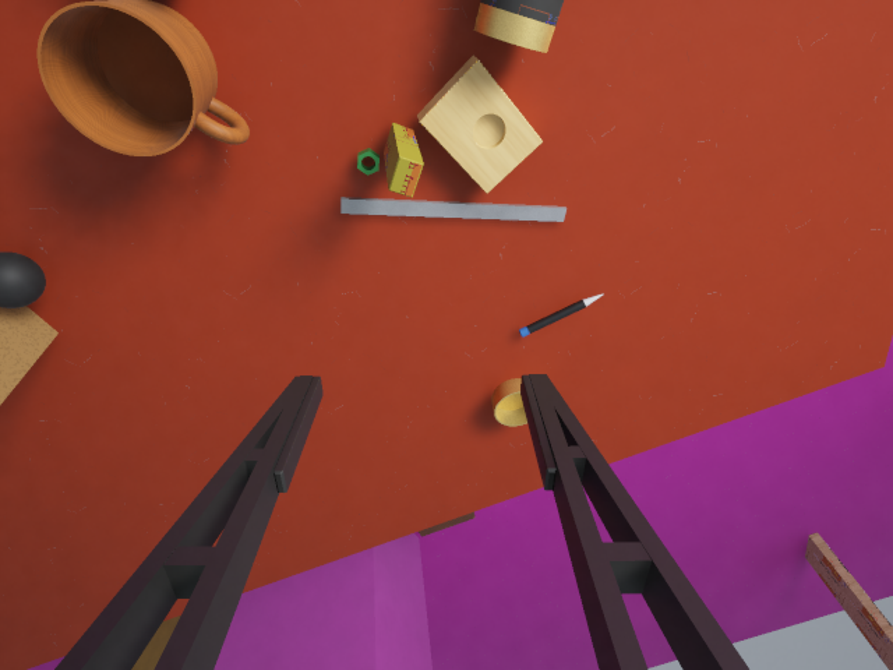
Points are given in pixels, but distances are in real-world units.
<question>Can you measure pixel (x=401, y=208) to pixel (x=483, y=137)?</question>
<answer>around 86 mm</answer>
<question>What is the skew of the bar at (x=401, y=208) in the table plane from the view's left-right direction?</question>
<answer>around 6 deg</answer>
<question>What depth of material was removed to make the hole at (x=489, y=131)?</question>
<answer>around 6 mm</answer>
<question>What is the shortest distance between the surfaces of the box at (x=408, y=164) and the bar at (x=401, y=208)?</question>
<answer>around 33 mm</answer>
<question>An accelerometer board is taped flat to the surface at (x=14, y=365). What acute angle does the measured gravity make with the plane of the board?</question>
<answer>around 0 deg</answer>
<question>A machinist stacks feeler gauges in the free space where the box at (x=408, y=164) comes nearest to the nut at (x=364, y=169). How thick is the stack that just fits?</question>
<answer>around 4 mm</answer>
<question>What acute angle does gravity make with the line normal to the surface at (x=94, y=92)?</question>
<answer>around 88 deg</answer>
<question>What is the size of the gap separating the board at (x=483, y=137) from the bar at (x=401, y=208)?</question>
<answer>around 15 mm</answer>
